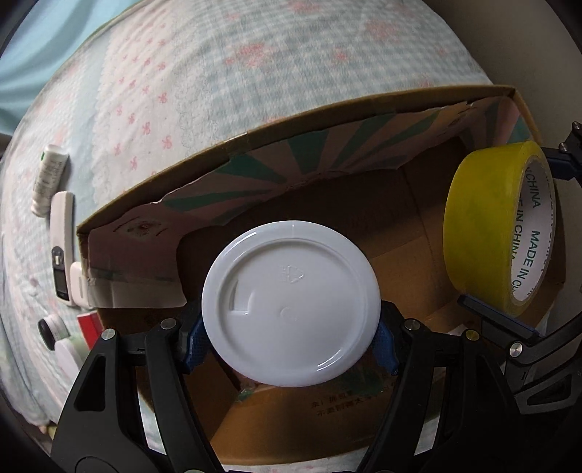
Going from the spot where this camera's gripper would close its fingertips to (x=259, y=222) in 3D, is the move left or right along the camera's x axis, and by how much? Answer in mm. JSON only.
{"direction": "left", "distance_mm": 24}

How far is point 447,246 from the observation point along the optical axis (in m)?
0.09

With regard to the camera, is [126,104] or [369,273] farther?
[126,104]

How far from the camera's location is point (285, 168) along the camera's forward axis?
122 mm

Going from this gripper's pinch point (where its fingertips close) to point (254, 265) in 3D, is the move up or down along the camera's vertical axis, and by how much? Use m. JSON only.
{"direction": "up", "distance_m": 0.019}

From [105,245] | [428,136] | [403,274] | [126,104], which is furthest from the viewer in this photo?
[126,104]

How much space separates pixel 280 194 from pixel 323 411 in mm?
160

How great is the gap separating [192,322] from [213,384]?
116mm

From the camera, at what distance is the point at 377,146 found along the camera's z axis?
0.413ft

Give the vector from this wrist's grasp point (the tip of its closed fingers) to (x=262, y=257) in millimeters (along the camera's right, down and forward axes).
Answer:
(-10, -22, -51)

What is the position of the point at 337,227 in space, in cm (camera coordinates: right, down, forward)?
(3.7, 0.4, 17.6)

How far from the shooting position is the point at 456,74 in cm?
18.1

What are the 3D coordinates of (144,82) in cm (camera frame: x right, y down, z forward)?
(-18.5, -17.7, 19.7)

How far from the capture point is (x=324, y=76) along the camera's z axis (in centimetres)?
18.6

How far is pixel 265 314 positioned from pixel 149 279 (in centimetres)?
10.6

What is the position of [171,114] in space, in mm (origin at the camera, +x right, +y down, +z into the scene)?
(-126, -114, 191)

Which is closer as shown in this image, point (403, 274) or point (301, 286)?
point (301, 286)

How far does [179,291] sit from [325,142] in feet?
0.49

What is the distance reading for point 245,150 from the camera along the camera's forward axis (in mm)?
91

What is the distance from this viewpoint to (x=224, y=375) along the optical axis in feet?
0.52

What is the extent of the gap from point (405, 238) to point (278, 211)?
10.9cm

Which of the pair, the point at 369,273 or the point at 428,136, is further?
the point at 428,136

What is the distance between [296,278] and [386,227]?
0.406ft

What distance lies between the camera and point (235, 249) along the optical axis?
7.9cm

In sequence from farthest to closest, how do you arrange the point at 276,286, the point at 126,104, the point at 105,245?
the point at 126,104 > the point at 105,245 > the point at 276,286

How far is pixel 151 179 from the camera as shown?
86 millimetres

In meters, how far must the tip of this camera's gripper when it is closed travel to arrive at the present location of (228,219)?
0.07
